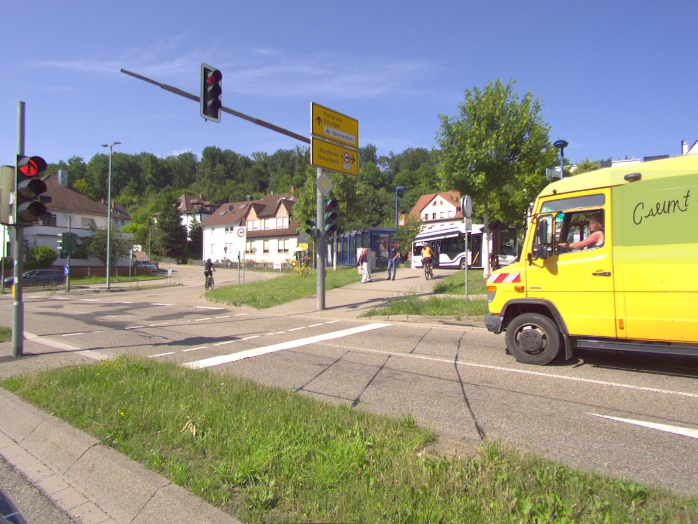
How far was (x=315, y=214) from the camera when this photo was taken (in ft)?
85.3

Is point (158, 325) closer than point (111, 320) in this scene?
Yes

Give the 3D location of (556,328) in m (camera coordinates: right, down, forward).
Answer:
(2.84, 0.88, 6.18)

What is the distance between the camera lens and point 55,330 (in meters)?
11.2

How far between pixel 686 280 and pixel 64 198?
2317 inches

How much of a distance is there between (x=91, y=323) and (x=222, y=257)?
5127 cm

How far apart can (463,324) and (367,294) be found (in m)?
8.27

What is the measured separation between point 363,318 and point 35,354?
7.51m

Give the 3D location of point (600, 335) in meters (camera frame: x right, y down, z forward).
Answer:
(3.28, 0.93, 5.93)

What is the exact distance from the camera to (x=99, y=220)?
50.5 meters

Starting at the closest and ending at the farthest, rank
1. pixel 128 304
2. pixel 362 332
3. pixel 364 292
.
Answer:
1. pixel 362 332
2. pixel 364 292
3. pixel 128 304

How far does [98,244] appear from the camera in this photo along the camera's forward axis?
4207cm

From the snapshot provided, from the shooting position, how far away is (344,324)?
38.2ft

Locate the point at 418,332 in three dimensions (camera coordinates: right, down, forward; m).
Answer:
(1.53, 1.53, 9.84)

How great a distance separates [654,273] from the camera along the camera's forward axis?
5.61m

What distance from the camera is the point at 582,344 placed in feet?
21.6

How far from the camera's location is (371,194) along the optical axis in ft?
91.0

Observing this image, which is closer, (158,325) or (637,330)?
(637,330)

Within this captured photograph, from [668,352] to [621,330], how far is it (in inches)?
20.6

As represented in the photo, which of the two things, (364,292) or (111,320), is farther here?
(364,292)

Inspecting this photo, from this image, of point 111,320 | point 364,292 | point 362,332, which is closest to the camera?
point 362,332

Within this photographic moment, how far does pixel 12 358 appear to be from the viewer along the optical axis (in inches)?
276

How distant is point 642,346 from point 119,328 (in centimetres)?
1143
